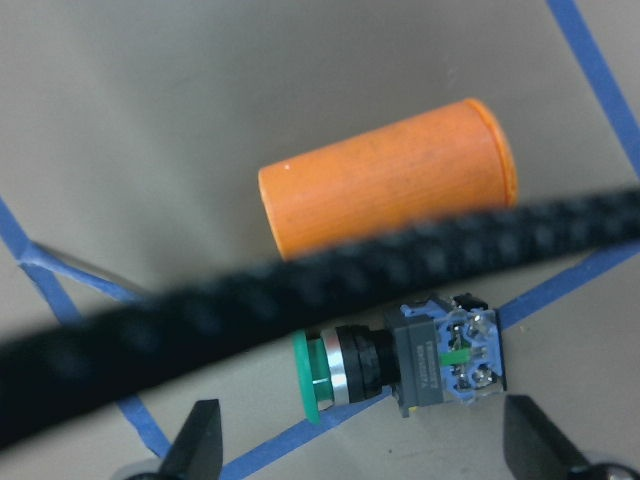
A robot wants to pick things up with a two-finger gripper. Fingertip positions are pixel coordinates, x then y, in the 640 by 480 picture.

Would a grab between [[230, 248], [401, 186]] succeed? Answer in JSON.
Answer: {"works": false, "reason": "finger_hits_object"}

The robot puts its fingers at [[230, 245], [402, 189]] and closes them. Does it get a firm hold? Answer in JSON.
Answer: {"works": false, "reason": "finger_hits_object"}

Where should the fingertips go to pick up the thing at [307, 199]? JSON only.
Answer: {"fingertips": [[358, 96], [436, 269]]}

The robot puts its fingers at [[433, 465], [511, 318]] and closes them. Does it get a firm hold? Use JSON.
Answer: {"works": false, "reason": "slips"}

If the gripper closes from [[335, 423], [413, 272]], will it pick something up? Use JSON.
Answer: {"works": true}

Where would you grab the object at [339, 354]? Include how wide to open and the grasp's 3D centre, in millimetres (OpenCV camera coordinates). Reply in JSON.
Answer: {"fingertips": [[380, 277], [409, 421]], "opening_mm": 64, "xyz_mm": [30, 46, 193]}

